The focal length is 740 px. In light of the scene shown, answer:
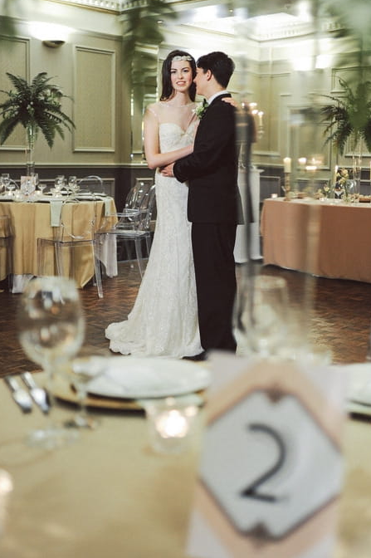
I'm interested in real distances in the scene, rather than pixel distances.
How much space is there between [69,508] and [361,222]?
6102 millimetres

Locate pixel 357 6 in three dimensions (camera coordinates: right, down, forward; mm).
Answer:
(120, -190, 506)

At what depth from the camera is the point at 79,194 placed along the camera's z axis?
22.5 ft

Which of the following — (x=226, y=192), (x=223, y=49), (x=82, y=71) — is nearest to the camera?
(x=223, y=49)

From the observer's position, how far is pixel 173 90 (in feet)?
6.92

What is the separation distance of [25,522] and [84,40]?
47cm

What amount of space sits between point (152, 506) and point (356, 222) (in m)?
6.10

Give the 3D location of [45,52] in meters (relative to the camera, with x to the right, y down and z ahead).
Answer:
(-0.16, -0.25, 0.81)

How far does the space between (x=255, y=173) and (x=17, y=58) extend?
0.26 m

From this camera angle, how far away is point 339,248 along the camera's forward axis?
6801 millimetres

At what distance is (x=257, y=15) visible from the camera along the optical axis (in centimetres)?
56

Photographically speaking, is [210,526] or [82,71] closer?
[210,526]

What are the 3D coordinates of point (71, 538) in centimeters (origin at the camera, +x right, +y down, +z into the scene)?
(-10, 23, 67)

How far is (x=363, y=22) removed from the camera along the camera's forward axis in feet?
1.68

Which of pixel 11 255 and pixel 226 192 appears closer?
pixel 226 192

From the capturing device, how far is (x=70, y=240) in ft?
19.7

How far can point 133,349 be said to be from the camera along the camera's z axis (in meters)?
4.23

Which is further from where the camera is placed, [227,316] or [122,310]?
[122,310]

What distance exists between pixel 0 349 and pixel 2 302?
147 cm

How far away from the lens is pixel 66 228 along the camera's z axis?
597cm

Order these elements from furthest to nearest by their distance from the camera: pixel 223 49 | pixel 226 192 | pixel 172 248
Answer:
1. pixel 172 248
2. pixel 226 192
3. pixel 223 49

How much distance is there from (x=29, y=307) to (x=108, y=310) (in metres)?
4.53

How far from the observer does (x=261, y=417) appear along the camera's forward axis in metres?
0.69
